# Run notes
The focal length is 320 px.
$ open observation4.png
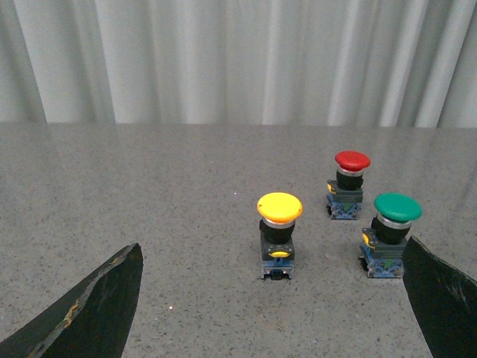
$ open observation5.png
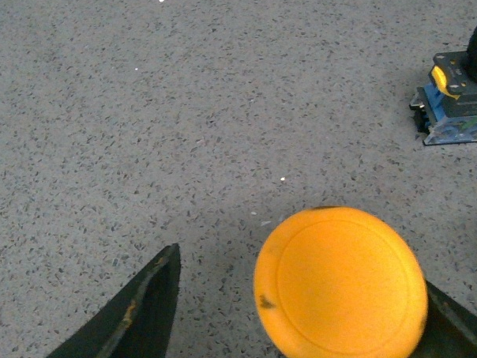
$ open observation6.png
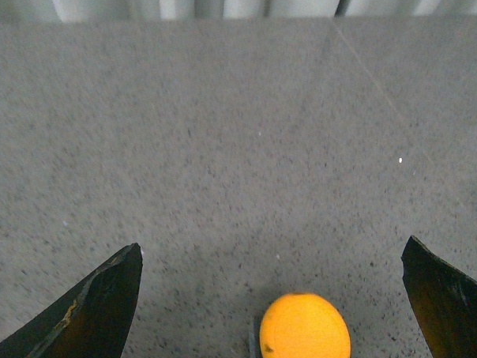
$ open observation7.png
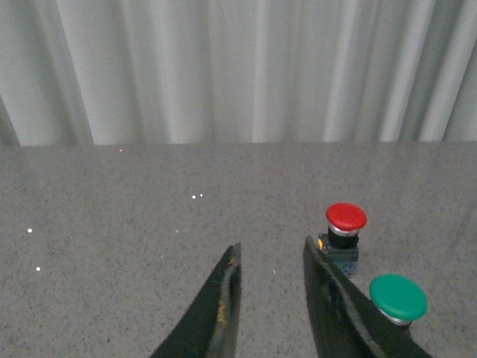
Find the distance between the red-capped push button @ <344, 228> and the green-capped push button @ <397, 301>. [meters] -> 0.085 m
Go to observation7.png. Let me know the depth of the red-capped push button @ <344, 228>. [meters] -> 0.288 m
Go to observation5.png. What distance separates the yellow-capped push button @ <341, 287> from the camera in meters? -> 0.067 m
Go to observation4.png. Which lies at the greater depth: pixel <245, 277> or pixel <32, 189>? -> Pixel <32, 189>
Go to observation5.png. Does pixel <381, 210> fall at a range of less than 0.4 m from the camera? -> Yes
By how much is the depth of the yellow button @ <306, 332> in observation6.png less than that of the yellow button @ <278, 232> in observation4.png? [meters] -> 0.126 m
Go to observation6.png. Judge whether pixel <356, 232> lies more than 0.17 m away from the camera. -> Yes
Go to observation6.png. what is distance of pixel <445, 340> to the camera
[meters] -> 0.080 m
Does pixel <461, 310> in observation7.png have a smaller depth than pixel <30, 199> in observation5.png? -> No
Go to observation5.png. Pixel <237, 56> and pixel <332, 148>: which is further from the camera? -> Pixel <237, 56>
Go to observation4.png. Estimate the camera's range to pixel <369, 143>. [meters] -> 0.595 m
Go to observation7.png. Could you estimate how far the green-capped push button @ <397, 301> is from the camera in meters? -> 0.213 m
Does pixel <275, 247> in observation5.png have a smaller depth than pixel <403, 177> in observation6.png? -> Yes
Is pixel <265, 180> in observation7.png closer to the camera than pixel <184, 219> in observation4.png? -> No
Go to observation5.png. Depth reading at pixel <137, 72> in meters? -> 0.213 m
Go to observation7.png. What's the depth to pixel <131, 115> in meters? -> 0.618 m
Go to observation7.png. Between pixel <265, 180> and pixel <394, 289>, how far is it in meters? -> 0.302 m
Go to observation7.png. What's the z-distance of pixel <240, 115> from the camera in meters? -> 0.607 m
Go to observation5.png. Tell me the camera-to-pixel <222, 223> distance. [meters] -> 0.155 m
